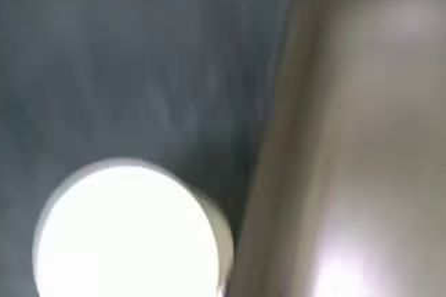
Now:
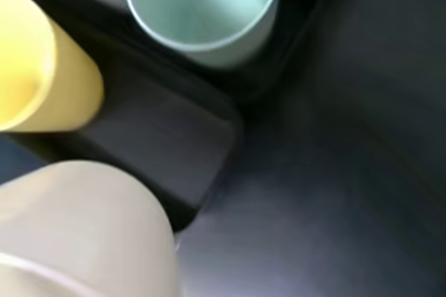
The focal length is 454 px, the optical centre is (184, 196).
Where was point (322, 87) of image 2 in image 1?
out of view
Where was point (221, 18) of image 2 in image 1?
out of view
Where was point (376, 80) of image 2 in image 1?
out of view
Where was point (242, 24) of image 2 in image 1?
out of view
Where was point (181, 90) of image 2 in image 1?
out of view
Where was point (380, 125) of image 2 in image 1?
out of view
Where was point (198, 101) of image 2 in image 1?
out of view
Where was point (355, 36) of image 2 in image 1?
out of view
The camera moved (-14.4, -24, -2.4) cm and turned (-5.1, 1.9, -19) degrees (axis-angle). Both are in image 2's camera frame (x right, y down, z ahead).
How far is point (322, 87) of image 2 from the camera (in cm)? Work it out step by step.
In image 1: out of view, so can't triangulate
Depth ≈ 27.3 cm
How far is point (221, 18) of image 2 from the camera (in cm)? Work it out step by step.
In image 1: out of view, so can't triangulate
Depth ≈ 28.5 cm
